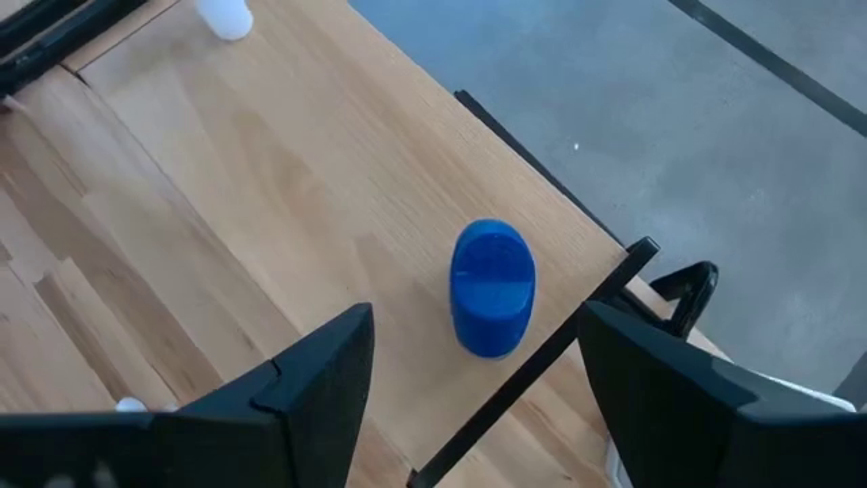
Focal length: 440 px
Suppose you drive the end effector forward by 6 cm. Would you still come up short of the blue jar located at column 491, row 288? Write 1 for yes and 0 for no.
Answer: 1
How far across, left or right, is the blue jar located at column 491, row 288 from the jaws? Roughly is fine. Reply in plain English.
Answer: Around 1 cm to the right.
